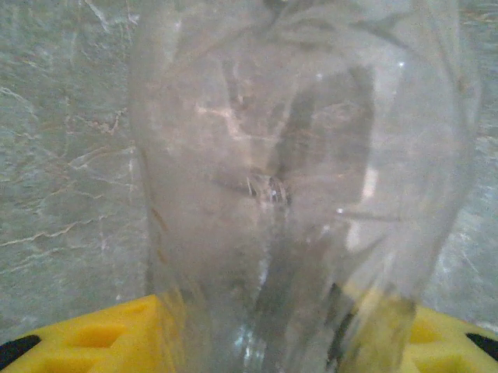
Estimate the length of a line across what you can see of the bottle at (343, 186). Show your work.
Physical size ~ 12.0 cm
Opposite edges: (145, 186), (468, 186)
Size in the image = 468 - 145 = 323 px
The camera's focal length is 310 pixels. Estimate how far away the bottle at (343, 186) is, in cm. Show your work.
Distance from the camera = focal length * physical size / size in the image = 310 * 12.0 / 323 = 11.5 cm
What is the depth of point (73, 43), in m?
0.11
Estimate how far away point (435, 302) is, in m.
0.12
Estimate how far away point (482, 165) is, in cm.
11.3
